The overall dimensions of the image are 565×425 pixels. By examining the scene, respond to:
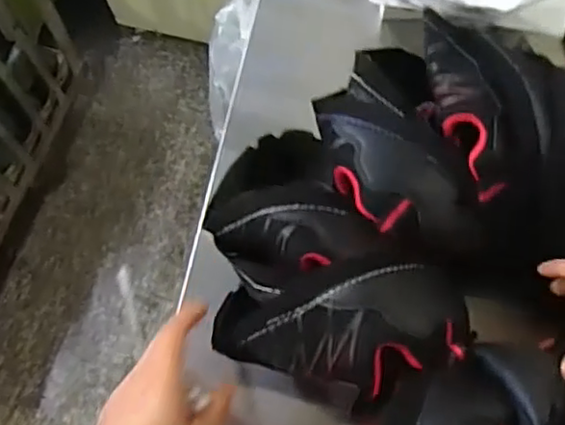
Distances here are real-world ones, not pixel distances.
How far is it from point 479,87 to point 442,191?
83 millimetres

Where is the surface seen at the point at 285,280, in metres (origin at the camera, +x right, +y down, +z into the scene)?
(0.002, 0.045, 0.442)

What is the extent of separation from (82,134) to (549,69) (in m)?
1.229

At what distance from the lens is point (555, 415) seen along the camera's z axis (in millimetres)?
377

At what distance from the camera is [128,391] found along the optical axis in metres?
0.408

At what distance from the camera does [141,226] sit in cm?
140.3

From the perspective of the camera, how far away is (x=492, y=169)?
0.460 metres

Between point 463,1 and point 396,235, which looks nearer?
point 396,235

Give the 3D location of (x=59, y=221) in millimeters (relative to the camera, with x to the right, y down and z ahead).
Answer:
(-470, 15, 1400)

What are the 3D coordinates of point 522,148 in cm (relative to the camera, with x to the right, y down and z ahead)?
(17.2, -4.6, 45.2)

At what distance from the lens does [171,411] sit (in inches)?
16.13

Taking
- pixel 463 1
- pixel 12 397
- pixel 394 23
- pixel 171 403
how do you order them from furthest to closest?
pixel 12 397 → pixel 394 23 → pixel 463 1 → pixel 171 403

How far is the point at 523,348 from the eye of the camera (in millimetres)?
538

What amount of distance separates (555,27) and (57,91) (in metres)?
0.955

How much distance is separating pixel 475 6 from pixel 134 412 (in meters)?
0.430

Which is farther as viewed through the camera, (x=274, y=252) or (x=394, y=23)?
(x=394, y=23)

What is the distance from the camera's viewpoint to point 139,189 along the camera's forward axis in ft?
4.679

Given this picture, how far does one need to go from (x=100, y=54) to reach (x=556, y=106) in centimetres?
133.7

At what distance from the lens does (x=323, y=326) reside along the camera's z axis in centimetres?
42.4

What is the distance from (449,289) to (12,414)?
1.059 meters

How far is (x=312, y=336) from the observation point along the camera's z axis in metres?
0.428

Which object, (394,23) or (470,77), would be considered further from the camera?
(394,23)

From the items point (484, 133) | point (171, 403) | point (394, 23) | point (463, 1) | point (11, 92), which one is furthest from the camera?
point (11, 92)
